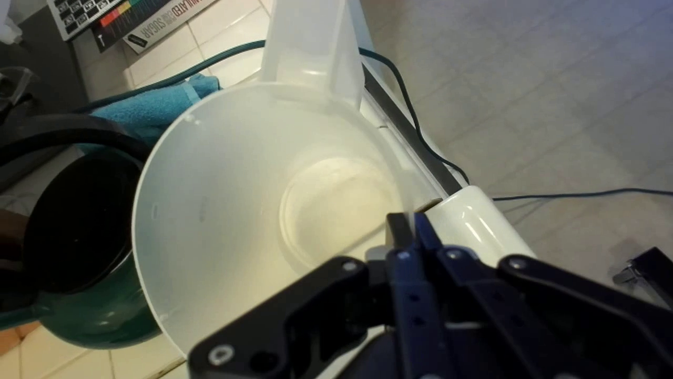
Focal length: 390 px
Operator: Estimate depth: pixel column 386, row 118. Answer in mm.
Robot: Maybe 427 mm.
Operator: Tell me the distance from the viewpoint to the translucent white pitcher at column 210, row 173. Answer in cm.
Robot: Approximately 20.2 cm.
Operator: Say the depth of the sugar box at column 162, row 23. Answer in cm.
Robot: It's about 58.9 cm away.
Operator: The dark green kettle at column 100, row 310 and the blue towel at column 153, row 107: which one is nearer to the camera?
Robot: The dark green kettle, I think.
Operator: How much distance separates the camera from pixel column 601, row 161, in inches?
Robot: 48.2 in or so.
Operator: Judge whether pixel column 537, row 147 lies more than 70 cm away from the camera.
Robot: yes
